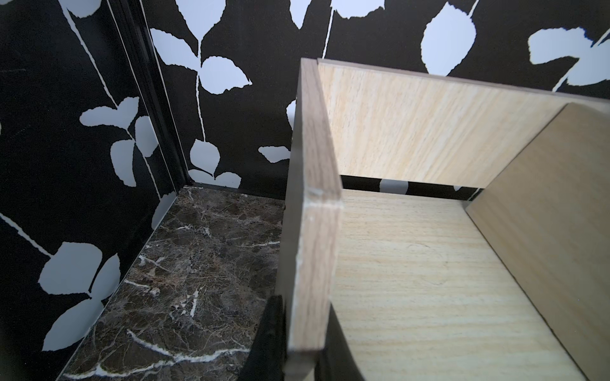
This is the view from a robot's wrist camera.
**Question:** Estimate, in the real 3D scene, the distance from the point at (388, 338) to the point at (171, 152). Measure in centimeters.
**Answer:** 51.2 cm.

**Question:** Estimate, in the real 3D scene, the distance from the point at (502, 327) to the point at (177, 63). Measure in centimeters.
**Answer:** 51.8 cm.

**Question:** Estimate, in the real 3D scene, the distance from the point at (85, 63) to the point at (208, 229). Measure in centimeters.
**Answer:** 31.3 cm.

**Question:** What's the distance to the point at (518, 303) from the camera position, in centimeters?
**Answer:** 16.6 cm.

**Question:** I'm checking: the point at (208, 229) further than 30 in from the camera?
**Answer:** No.

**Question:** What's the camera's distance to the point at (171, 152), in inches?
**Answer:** 18.9 in.

